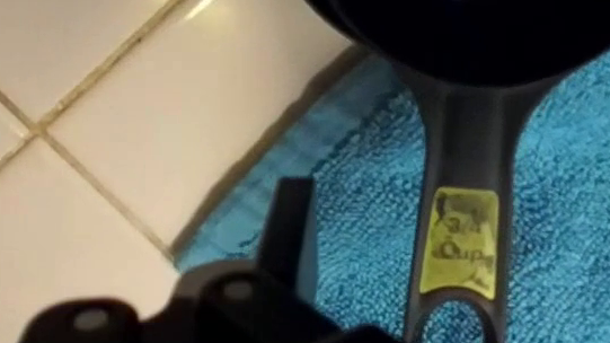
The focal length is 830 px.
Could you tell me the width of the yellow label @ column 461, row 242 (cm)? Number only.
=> 1.7
